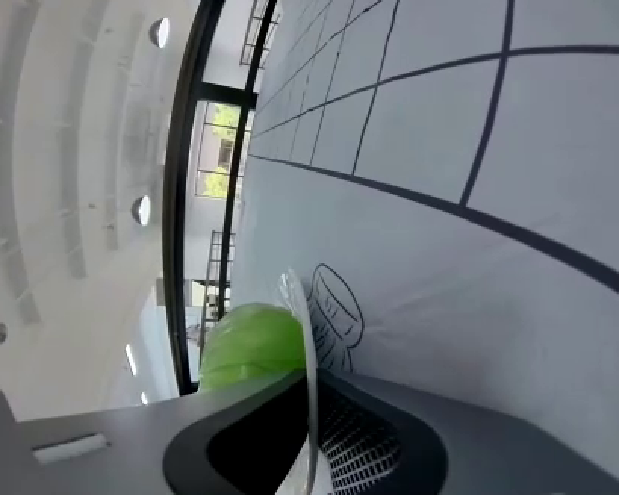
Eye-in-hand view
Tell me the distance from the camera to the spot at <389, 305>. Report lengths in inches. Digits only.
3.5
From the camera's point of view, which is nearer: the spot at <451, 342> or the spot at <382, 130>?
spot at <451, 342>
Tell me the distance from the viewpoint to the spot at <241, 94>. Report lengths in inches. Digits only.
27.1
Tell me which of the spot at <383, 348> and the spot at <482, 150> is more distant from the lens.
spot at <383, 348>
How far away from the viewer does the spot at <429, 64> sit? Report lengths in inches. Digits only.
2.9
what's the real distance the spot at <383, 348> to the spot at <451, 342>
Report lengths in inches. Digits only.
1.3
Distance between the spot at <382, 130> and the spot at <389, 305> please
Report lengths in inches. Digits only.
3.2
